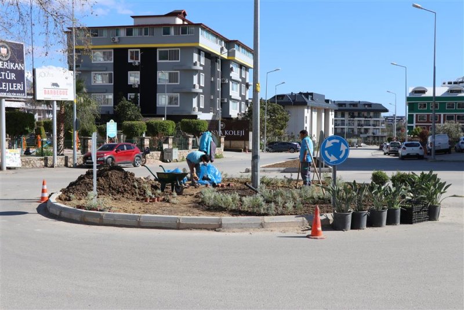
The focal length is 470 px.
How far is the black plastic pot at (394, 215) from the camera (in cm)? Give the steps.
Edges: (393, 207), (393, 225)
Physical size ≈ 35.6 cm
Size in pixels = 225 - 207 = 18 px
Distance = focal length * physical size / size in pixels = 470 * 35.6 / 18 = 929.6 cm
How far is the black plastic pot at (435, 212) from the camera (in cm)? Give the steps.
Edges: (434, 204), (434, 221)
Physical size ≈ 34.9 cm
Size in pixels = 221 - 204 = 17 px
Distance = focal length * physical size / size in pixels = 470 * 34.9 / 17 = 964.9 cm
